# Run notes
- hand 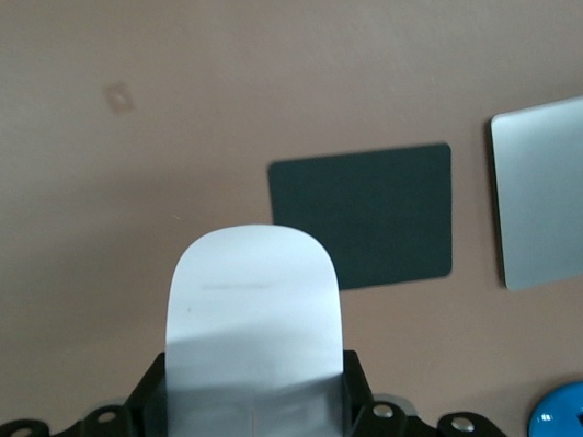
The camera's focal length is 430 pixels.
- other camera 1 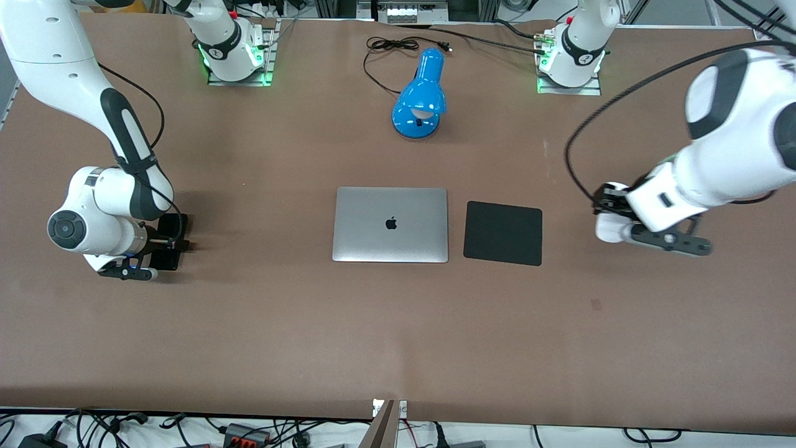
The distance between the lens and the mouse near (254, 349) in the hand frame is 5.5 in.
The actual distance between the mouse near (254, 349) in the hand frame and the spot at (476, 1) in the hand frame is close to 17.8 in.
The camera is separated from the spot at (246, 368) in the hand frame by 5.5 in.
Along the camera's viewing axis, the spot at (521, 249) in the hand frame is 20.1 in out.
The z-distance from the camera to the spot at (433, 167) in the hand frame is 18.9 in.
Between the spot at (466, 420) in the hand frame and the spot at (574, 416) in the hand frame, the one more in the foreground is the spot at (466, 420) in the hand frame.
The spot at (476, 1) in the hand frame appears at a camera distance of 17.3 in.
